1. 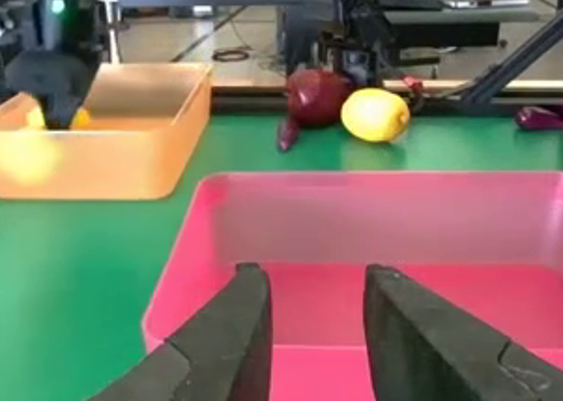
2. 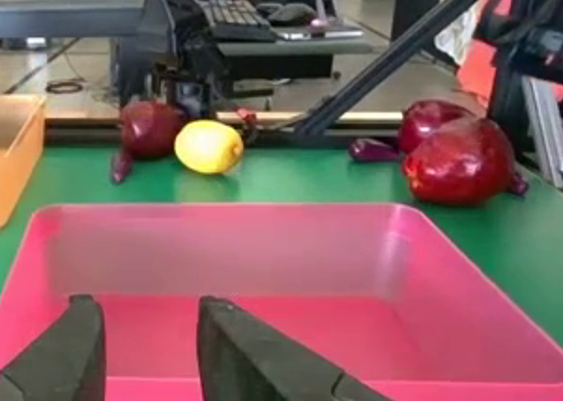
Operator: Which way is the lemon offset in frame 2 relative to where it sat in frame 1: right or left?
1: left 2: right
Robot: 1: left
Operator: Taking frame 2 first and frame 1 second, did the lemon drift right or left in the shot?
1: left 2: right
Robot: 2: right
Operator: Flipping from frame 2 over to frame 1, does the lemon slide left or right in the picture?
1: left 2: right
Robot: 2: right
